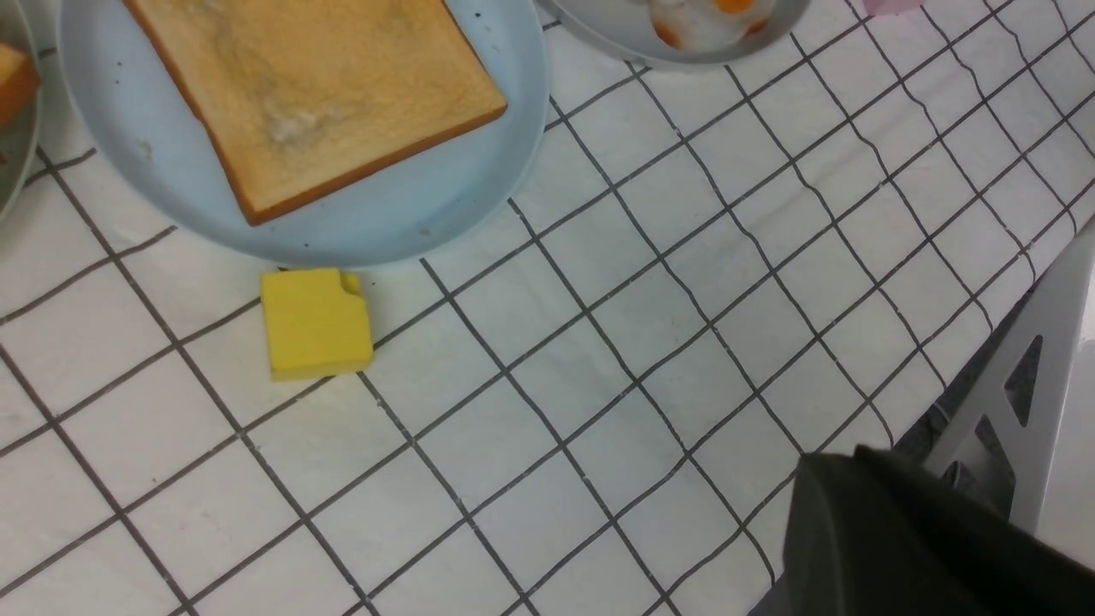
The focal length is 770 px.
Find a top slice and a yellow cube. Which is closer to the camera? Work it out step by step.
Top slice: at (328, 84), depth ~ 32.0 cm
Yellow cube: at (313, 302), depth ~ 28.5 cm
Compare the depths: 28.5 < 32.0
Closer: yellow cube
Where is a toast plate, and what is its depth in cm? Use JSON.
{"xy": [378, 223], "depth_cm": 33.6}
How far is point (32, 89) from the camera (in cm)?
28.2
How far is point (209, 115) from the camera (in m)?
0.303
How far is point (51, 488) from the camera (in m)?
0.275
